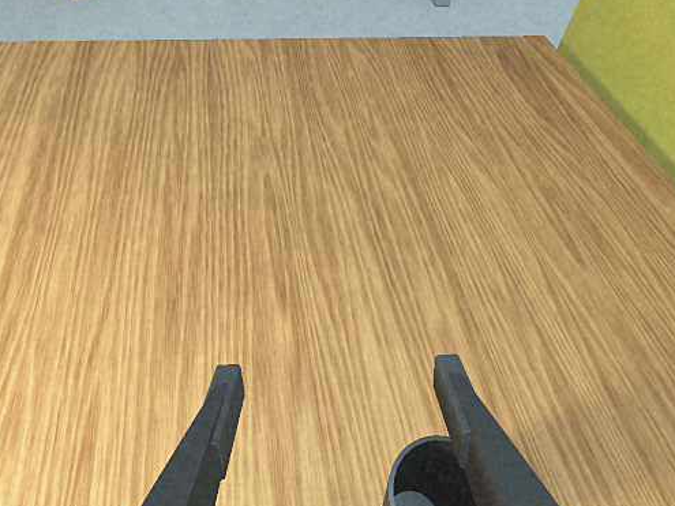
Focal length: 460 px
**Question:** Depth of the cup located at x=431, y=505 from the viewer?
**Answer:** 0.340 m.

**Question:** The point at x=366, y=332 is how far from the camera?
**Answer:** 0.437 m.

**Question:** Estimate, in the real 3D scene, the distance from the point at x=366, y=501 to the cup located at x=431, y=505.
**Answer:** 0.050 m.

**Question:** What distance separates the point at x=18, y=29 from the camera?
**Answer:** 2.083 m.

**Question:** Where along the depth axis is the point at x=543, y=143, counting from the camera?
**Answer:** 0.651 m.

